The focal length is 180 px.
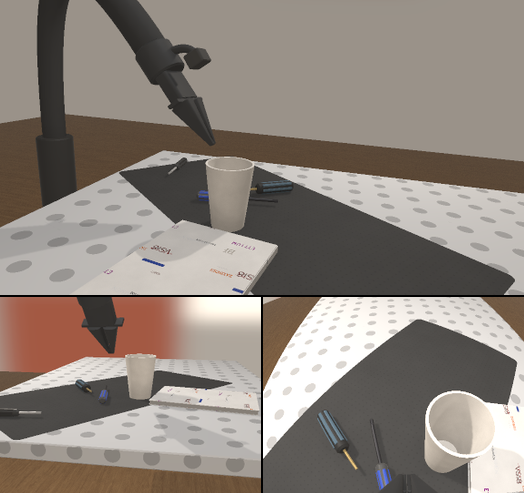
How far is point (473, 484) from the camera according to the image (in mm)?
194

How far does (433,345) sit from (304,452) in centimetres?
34.6

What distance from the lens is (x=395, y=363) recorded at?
35.6 centimetres

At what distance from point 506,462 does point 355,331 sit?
44.9 centimetres

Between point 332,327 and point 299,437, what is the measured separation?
344 mm

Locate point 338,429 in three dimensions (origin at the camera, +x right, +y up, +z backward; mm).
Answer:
(-82, -50, -247)

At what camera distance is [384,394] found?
307 mm

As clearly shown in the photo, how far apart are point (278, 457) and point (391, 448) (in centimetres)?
19.3

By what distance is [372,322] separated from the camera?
477mm

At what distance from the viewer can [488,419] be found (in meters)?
0.163

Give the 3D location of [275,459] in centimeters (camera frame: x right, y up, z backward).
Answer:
(-20.0, -10.2, -23.3)

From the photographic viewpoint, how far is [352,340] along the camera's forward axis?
1.372 feet

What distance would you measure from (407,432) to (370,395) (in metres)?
0.096

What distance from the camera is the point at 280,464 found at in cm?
22.9

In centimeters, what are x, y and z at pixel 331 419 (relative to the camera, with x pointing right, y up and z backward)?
(-9.5, -3.7, -25.5)

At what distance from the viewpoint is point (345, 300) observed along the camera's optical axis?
2.024 ft

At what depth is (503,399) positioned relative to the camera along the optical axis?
0.293 m
